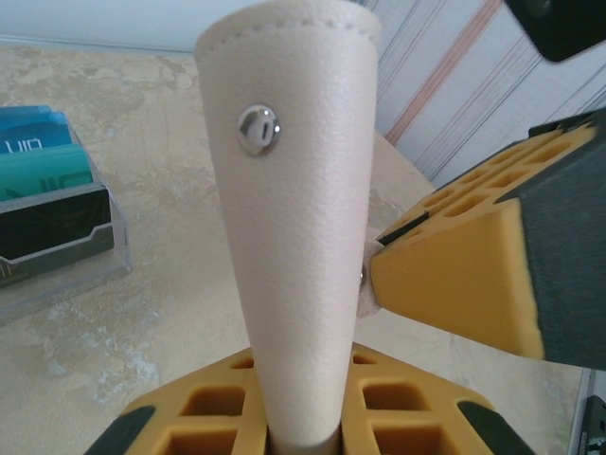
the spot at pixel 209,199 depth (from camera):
39 cm.
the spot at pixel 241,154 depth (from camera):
5 cm.
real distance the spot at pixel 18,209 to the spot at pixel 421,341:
38 cm.
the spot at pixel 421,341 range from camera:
40 cm.
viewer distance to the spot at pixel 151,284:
30 cm.
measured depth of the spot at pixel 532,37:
12 cm.
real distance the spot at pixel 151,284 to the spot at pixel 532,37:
29 cm.
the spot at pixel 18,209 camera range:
23 cm.
